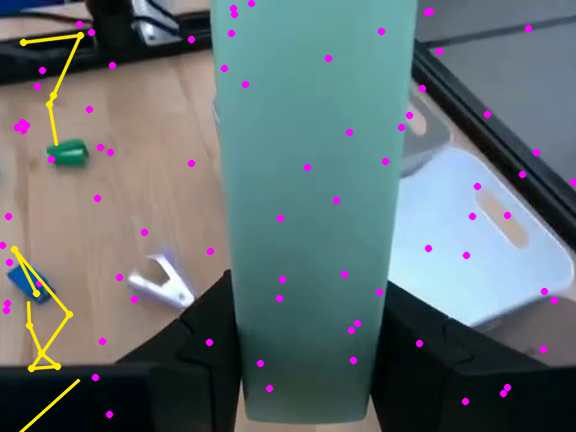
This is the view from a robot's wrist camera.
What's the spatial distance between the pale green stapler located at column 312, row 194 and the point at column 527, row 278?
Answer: 0.313 metres
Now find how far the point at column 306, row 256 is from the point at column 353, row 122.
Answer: 0.025 metres
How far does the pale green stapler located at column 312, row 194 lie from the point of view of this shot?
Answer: 0.067 metres
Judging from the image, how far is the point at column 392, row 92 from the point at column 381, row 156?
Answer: 0.010 metres
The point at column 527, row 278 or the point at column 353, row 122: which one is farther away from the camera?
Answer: the point at column 527, row 278
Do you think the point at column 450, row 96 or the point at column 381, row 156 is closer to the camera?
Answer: the point at column 381, row 156
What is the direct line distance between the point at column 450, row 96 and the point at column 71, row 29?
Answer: 0.512 metres
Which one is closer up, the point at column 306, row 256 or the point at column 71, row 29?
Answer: the point at column 306, row 256
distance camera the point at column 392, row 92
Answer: 0.062 metres
